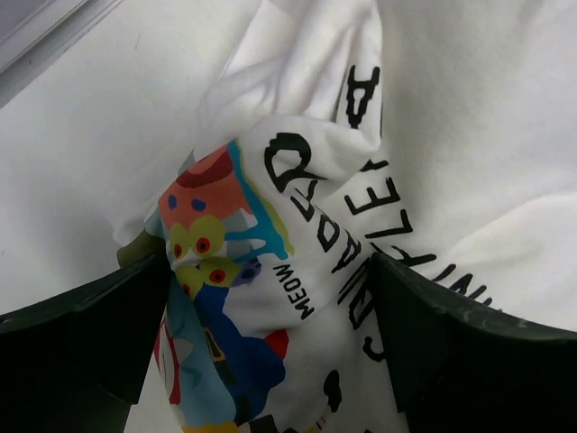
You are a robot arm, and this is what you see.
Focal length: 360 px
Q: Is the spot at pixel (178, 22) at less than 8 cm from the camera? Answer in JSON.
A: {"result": false}
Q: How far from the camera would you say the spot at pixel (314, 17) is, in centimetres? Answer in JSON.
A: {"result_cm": 12.6}
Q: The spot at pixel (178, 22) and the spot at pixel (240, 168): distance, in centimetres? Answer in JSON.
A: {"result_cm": 11.6}
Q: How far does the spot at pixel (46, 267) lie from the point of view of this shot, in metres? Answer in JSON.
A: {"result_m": 0.192}
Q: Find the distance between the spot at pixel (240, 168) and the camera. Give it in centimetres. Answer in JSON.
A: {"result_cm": 11.1}
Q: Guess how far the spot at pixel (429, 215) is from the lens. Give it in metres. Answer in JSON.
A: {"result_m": 0.129}
